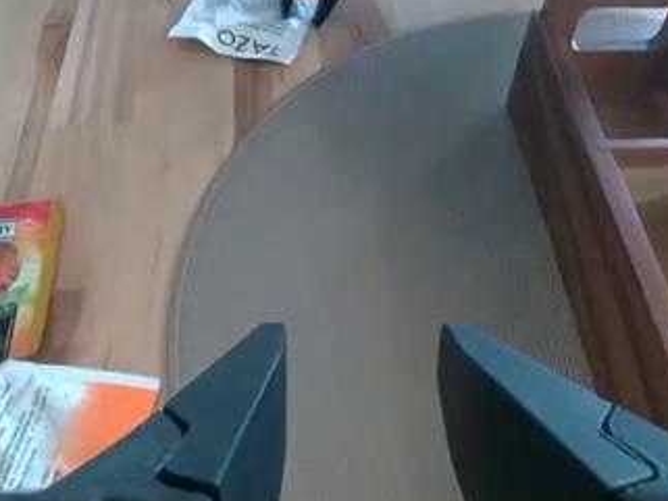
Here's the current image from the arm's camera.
Operator: Tell me: the spot at pixel [319, 136] or the spot at pixel [290, 298], which is nearer the camera?
[A] the spot at pixel [290, 298]
[B] the spot at pixel [319, 136]
Robot: A
Operator: depth from camera for the spot at pixel [377, 146]
[A] 25.1 inches
[B] 12.0 inches
Robot: B
Operator: i need the depth for the spot at pixel [157, 221]
[A] 23.0 inches
[B] 10.9 inches
[C] 5.1 inches
Robot: B
Operator: Find the distance between the spot at pixel [140, 273] and the camera.
[A] 10.3 inches
[B] 6.2 inches
[C] 16.9 inches
Robot: A
Operator: Depth reading at the spot at pixel [444, 159]?
[A] 11.9 inches
[B] 2.8 inches
[C] 5.8 inches
Robot: A
Operator: Give me the direct distance from the spot at pixel [157, 221] to the spot at pixel [319, 136].
[A] 1.0 inches
[B] 3.3 inches
[C] 0.5 inches
[D] 1.8 inches
Robot: B
